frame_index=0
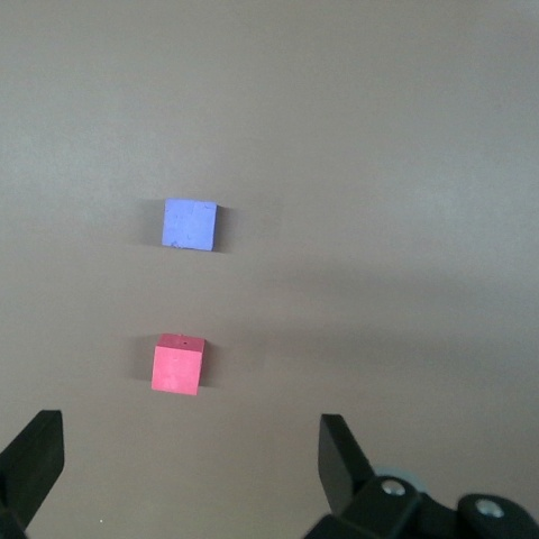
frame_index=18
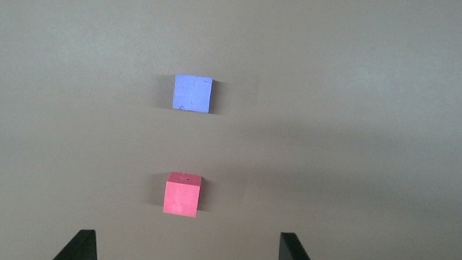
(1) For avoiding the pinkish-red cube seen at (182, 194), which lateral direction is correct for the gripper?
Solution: right
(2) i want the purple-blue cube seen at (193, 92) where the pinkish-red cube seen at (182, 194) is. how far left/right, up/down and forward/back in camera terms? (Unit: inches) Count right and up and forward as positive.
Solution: (-1, -7, 1)
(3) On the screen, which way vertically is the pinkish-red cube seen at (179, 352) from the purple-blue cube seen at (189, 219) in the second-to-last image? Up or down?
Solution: down
